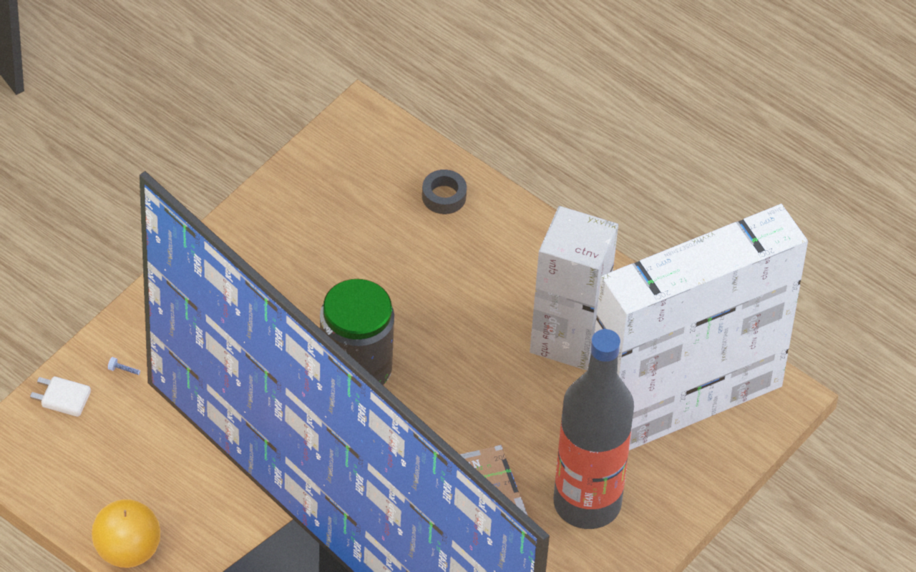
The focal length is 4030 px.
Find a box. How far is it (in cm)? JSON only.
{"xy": [570, 285], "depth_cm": 444.0}
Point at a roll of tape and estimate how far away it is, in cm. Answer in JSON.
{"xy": [444, 202], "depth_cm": 466.5}
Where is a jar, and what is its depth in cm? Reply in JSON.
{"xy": [361, 324], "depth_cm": 443.1}
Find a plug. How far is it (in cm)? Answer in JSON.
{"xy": [63, 395], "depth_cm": 448.9}
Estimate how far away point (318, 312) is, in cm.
458.8
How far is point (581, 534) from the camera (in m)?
4.42
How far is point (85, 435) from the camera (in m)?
4.47
